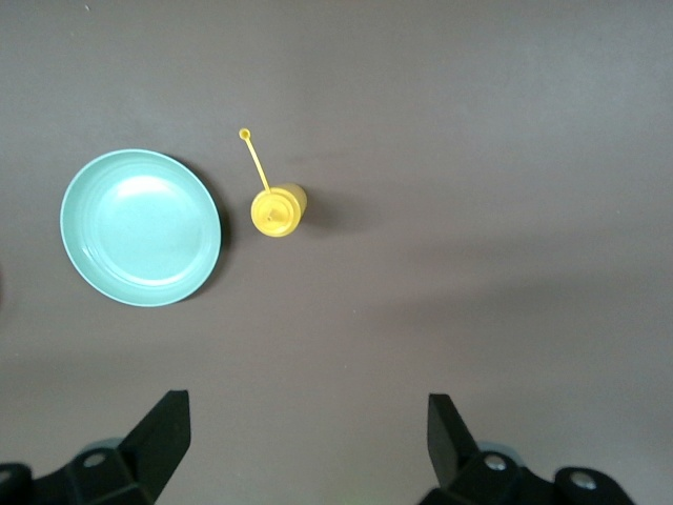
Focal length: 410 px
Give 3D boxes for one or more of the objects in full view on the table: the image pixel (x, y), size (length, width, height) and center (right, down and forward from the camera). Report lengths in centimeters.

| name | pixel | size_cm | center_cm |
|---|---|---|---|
| turquoise plate | [139, 226] | [19.4, 19.2, 2.2] | [-24.7, -3.0, 52.2] |

